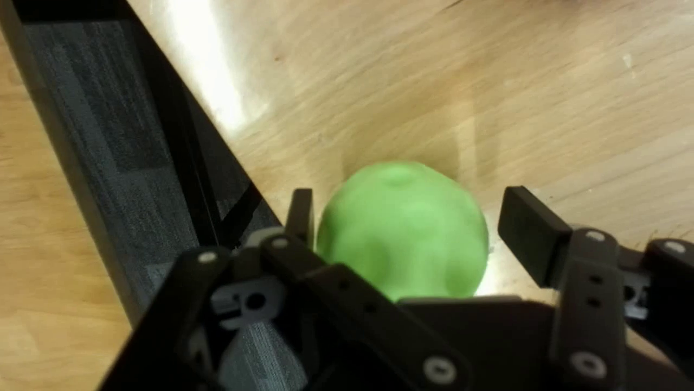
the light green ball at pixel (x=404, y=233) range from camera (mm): 133
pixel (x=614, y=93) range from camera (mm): 150
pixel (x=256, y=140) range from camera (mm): 172
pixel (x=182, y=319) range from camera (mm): 87
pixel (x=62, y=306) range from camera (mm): 416
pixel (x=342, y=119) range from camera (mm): 165
